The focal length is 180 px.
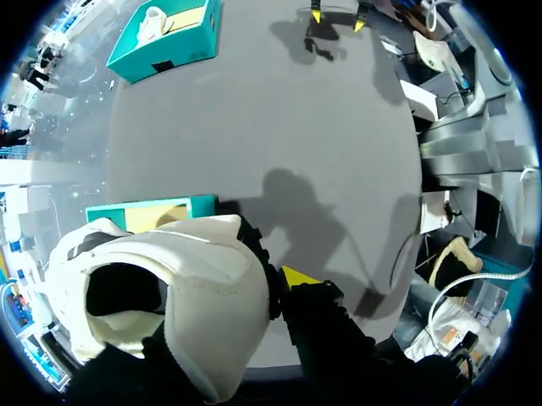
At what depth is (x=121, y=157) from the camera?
1.274 ft

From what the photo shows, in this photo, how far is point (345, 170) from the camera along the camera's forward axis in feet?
1.306

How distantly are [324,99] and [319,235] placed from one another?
34.3 cm

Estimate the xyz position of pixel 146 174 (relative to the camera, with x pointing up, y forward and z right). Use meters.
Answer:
(0.070, 0.394, -0.307)

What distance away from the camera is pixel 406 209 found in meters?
0.406

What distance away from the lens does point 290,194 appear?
1.317ft

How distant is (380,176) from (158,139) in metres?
0.589

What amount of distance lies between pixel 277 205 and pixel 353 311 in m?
0.420

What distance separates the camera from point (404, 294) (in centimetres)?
43.1

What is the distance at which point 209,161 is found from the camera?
15.51 inches

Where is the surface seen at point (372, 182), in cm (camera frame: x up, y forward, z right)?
(4.9, 40.0, 28.0)

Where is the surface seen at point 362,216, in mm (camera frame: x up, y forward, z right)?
(-37, 407, 250)

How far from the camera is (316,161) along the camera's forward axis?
396mm

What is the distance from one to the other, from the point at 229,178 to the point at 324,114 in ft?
0.917

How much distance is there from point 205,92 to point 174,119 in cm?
10.6

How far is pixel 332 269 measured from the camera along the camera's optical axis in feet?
1.367

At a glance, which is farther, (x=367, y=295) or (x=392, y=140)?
(x=367, y=295)

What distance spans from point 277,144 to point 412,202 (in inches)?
17.43

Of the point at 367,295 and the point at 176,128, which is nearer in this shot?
the point at 176,128

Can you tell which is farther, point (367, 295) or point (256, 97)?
point (367, 295)

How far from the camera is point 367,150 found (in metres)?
0.394
